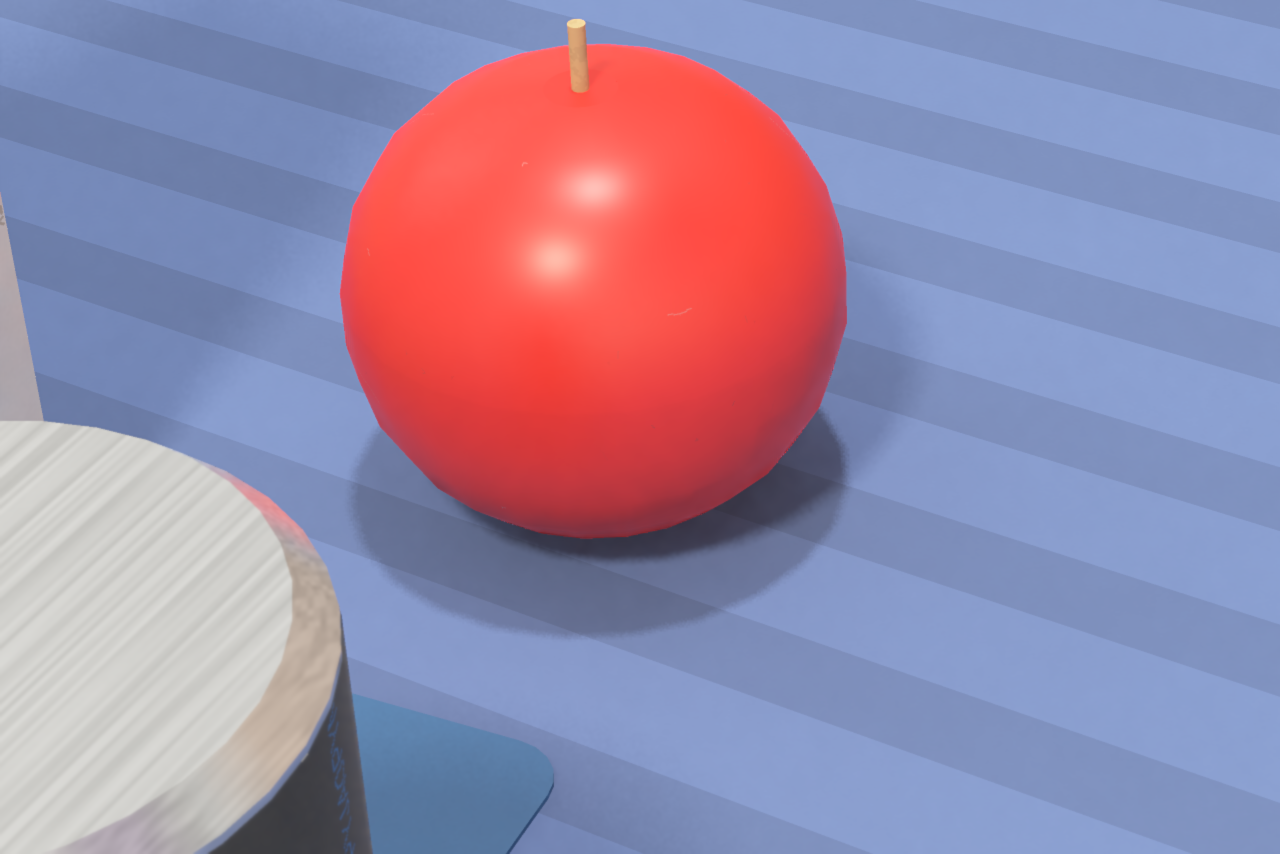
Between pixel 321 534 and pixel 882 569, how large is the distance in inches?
3.27

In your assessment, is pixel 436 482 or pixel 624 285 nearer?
pixel 624 285

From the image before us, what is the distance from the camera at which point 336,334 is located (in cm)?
53.8

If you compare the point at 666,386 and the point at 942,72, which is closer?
the point at 666,386

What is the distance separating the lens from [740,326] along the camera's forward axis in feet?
1.490

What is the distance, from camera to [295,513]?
50.0 cm

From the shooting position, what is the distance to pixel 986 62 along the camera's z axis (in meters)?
0.597

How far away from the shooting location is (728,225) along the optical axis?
1.489 feet

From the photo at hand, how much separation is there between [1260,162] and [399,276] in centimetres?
17.6

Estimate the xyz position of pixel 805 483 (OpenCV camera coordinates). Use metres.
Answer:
(0.025, 0.008, 0.500)

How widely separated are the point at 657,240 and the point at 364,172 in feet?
0.454

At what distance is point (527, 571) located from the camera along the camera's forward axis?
1.594ft

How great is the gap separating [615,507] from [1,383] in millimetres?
88

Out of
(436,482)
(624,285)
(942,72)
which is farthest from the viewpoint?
(942,72)

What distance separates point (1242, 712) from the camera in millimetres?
454

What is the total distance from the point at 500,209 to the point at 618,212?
1.6 cm

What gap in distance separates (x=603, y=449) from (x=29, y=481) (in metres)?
0.144

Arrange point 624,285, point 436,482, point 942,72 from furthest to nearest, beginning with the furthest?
point 942,72 → point 436,482 → point 624,285

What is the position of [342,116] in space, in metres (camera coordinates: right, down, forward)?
(-0.053, -0.055, 0.593)

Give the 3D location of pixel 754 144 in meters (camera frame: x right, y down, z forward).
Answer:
(0.016, -0.039, 0.464)

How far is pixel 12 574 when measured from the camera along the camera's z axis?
31.1cm

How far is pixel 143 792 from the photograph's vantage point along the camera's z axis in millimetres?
286
